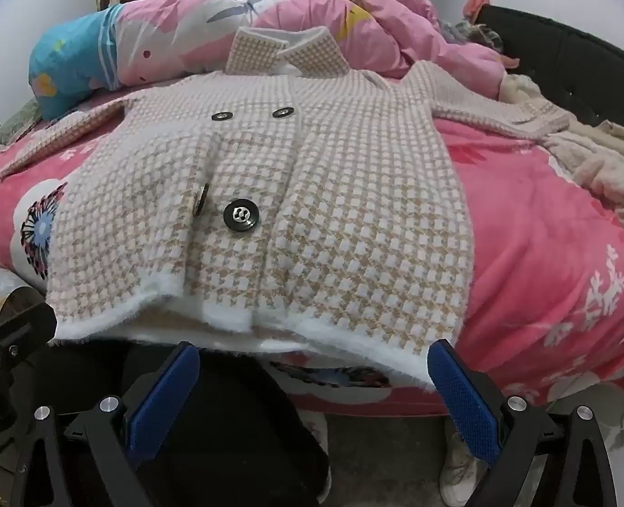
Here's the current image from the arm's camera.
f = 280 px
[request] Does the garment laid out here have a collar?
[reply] Yes, it does.
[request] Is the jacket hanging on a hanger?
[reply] No, it is spread out flat on a bed.
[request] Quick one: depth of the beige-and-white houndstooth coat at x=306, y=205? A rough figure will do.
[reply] ~21 cm.
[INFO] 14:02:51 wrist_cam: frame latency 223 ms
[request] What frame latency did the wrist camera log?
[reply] 223 ms
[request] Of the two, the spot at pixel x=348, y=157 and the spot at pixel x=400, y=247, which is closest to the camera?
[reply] The spot at pixel x=400, y=247.
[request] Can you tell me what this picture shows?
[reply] A beige-and-white houndstooth jacket with dark buttons lies spread on a bed with pink bedding, with black gripper fingers with blue pads in the foreground.
